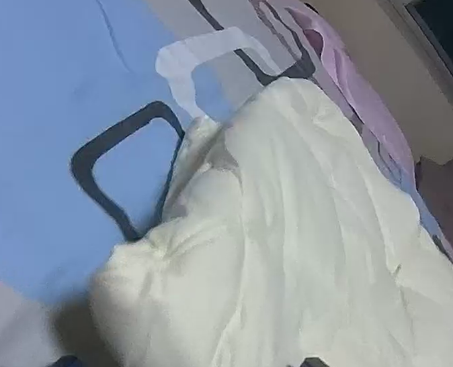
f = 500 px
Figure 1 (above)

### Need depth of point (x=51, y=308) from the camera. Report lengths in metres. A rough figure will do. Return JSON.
{"value_m": 0.16}

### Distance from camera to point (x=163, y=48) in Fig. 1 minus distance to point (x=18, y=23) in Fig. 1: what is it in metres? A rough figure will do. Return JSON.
{"value_m": 0.11}

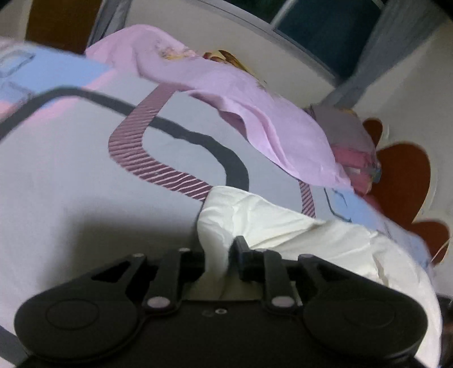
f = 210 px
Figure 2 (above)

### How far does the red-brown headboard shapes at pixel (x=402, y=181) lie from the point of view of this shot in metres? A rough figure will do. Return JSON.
{"value_m": 1.07}

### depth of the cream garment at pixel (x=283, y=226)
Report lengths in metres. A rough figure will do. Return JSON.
{"value_m": 0.18}

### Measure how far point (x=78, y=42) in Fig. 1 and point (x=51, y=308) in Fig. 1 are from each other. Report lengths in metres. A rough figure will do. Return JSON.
{"value_m": 0.16}

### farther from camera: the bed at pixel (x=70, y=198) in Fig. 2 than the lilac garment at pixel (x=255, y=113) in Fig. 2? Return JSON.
{"value": false}

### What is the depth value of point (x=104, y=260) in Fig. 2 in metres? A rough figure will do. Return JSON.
{"value_m": 0.11}

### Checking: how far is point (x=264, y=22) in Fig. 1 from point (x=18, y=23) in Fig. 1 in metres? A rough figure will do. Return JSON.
{"value_m": 0.43}

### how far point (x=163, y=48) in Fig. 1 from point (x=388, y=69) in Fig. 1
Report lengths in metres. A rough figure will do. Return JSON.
{"value_m": 1.89}

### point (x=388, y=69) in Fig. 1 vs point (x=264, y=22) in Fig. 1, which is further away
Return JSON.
{"value": "point (x=388, y=69) in Fig. 1"}

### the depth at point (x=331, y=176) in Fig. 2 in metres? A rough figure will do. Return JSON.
{"value_m": 0.39}

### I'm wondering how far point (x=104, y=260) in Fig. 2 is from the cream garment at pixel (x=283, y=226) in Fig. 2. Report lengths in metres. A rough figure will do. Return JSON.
{"value_m": 0.15}

